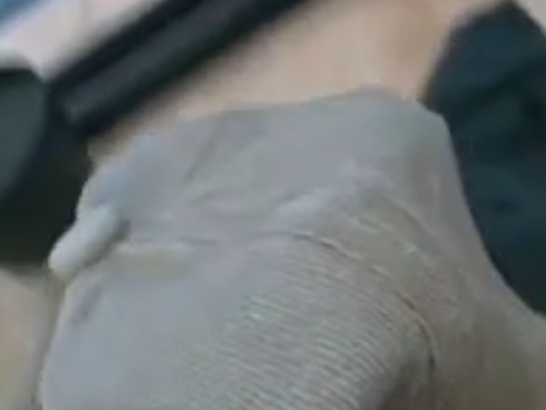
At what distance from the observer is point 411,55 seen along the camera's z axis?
1.740ft

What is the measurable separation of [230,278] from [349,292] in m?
0.01

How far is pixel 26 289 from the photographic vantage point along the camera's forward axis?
0.56 meters

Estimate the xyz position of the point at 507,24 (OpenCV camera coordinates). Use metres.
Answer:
(0.102, -0.078, 0.428)

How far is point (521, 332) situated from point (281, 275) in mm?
35

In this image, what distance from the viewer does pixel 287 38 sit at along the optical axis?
58.6 centimetres

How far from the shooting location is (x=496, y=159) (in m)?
0.39

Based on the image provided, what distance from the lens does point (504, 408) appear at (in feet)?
0.39

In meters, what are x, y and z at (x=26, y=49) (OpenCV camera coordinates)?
(-0.191, -0.119, 0.709)

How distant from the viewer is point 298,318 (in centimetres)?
9.9

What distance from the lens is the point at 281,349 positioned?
0.10 meters

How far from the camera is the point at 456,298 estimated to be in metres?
0.11

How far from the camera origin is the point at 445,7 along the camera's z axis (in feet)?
1.77

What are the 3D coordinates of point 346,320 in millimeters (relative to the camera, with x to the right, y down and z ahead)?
(8, 13, 99)
